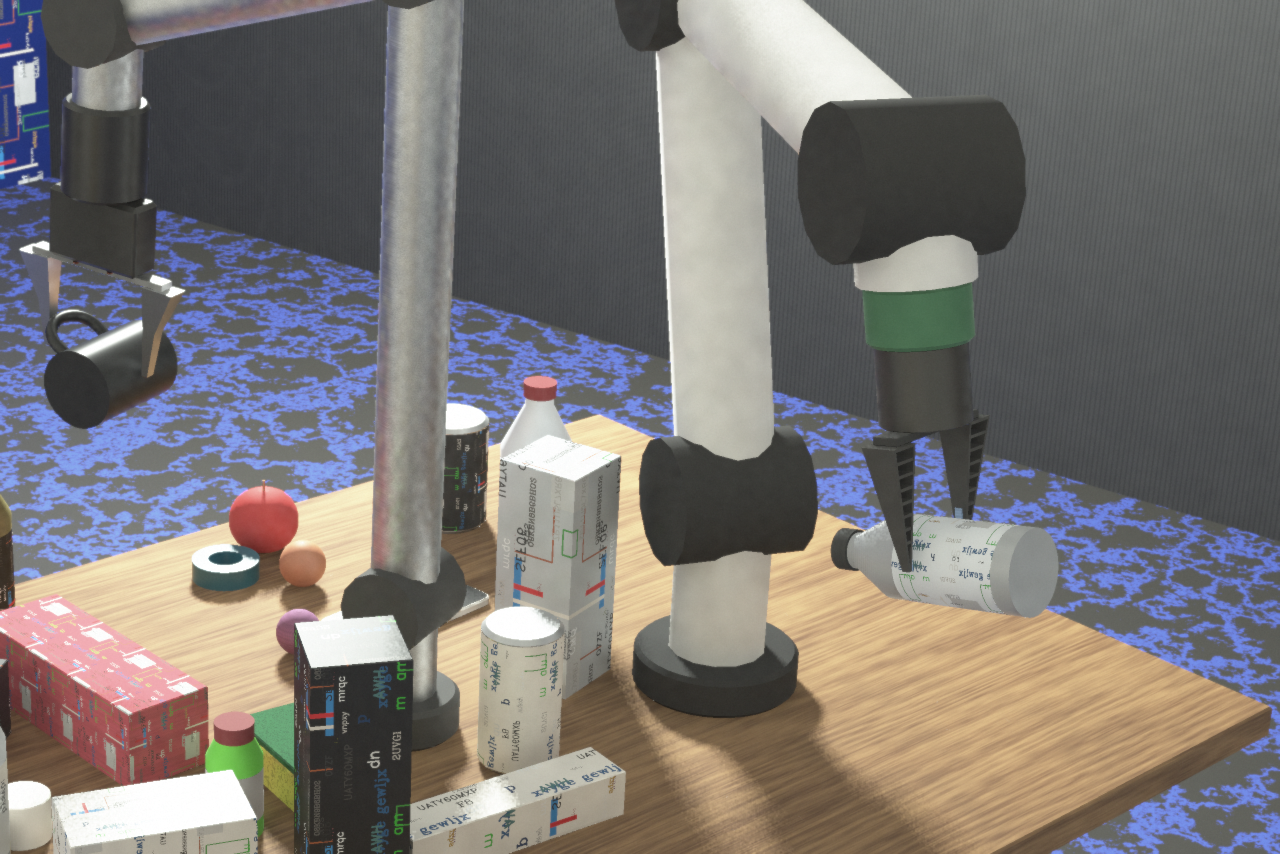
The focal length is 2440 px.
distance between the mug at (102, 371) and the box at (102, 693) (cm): 26
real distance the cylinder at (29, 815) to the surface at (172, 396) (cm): 308
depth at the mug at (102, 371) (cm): 197
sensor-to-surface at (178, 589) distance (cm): 223
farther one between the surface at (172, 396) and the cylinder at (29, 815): surface at (172, 396)
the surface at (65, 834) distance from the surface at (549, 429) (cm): 66
